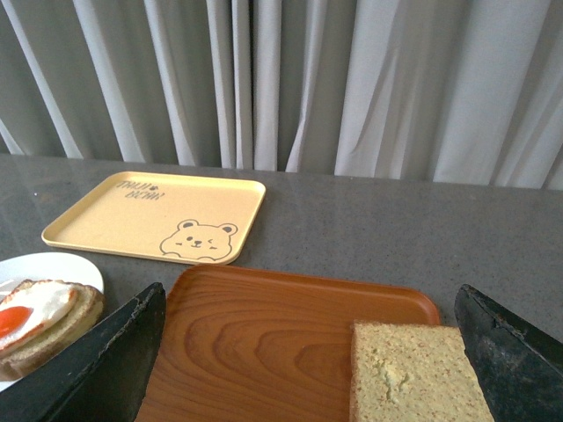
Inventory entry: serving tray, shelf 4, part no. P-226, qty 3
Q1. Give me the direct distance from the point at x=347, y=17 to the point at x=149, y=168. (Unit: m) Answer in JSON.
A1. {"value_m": 0.470}

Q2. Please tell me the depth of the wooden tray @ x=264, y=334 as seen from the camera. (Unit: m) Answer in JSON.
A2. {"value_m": 0.375}

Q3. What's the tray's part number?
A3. The tray's part number is P-226.

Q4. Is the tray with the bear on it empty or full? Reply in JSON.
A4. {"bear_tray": "empty"}

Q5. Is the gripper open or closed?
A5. The gripper is open.

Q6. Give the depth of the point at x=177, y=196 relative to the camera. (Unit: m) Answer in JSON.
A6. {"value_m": 0.625}

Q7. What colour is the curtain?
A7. White or light grey

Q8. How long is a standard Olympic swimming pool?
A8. A standard Olympic swimming pool is 50 metres long.

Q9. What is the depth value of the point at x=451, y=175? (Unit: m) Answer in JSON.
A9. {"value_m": 0.634}

